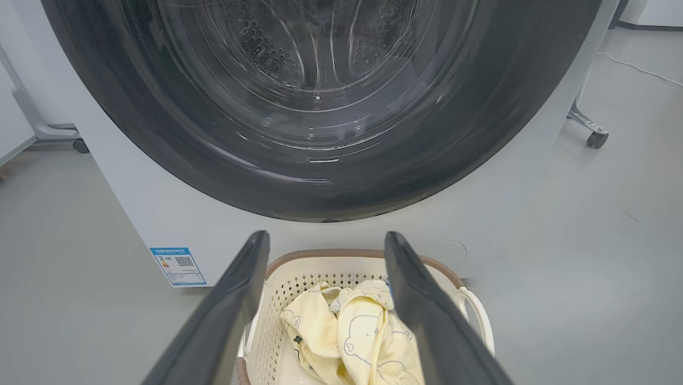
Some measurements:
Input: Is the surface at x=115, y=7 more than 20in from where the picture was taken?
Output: nope
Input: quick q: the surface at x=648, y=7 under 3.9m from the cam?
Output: yep
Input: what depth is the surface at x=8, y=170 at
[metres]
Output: Approximately 0.921m.
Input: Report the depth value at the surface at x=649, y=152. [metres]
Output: 0.949m from the camera.
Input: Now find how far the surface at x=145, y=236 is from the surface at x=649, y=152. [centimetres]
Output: I'd say 137.2cm.
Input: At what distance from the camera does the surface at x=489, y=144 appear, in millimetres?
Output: About 324mm.
